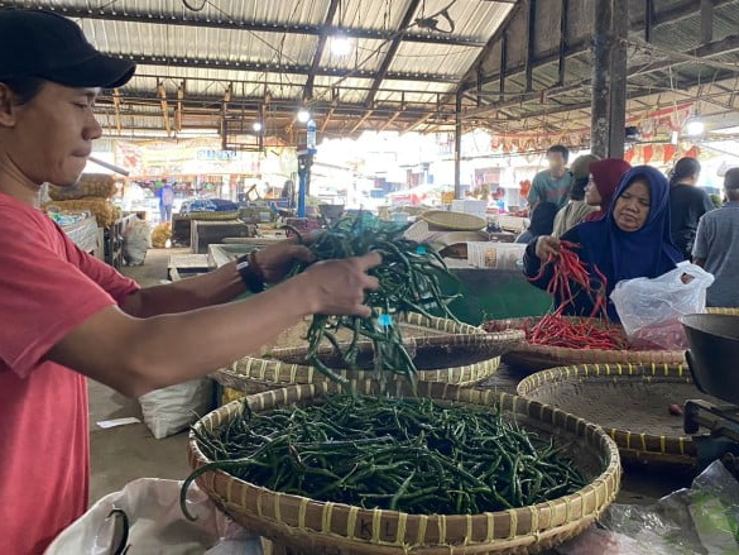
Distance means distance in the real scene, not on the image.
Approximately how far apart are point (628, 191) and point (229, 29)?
10629mm

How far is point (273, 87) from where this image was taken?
50.8 feet

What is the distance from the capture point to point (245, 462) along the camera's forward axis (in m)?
1.34

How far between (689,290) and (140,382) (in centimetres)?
236

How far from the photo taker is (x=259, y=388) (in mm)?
2405

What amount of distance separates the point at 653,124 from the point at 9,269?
15261mm

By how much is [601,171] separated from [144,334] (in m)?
3.33

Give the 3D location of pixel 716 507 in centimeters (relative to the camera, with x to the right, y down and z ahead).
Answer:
(74, 49, 137)

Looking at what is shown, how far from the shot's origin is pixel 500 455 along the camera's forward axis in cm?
145

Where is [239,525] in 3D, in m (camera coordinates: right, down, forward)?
(-0.28, 0.52, 1.34)

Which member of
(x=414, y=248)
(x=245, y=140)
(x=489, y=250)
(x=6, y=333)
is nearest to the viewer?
(x=6, y=333)

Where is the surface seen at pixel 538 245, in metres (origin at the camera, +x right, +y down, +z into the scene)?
(0.85, -0.16, 3.24)

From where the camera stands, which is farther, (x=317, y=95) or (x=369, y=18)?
(x=317, y=95)

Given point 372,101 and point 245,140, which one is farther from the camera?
point 245,140

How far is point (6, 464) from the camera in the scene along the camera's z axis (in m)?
1.15

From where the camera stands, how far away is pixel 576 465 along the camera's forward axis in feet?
5.27

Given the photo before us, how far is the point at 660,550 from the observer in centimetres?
128

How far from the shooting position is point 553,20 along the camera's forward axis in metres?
11.8

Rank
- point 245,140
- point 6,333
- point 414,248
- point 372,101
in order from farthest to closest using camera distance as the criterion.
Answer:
point 245,140 > point 372,101 > point 414,248 > point 6,333

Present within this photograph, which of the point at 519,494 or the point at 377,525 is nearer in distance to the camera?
the point at 377,525

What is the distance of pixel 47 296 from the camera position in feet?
3.25

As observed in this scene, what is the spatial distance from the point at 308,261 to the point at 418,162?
23.6m

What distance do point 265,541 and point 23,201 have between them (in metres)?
0.90
